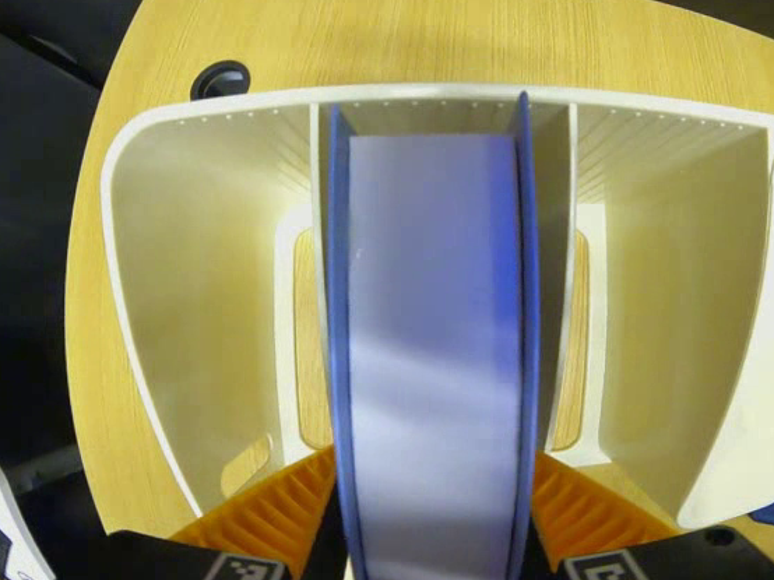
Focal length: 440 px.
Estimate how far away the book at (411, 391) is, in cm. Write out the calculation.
Actual size ≈ 4.8 cm
Edge pixels: (329, 395), (537, 387)
Size in the image = √((537 - 329)² + (395 - 387)²) = 208 px
Distance from the camera = focal length · actual size / size in the image = 440 · 4.8 / 208 = 10.2 cm
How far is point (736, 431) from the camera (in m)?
0.143
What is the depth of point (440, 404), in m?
0.099
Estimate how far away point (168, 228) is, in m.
0.162
